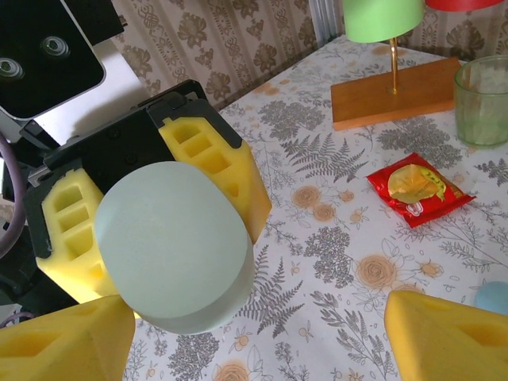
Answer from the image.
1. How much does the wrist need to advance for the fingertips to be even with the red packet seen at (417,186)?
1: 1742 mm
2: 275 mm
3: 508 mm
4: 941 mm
2
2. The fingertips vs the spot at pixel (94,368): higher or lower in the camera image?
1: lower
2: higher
2
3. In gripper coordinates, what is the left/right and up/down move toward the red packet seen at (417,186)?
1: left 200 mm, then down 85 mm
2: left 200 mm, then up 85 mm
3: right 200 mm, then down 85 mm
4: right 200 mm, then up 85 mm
3
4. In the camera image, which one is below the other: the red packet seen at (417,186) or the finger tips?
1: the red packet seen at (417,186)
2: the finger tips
2
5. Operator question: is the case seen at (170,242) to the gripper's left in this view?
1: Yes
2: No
1
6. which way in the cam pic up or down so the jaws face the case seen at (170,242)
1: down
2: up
2
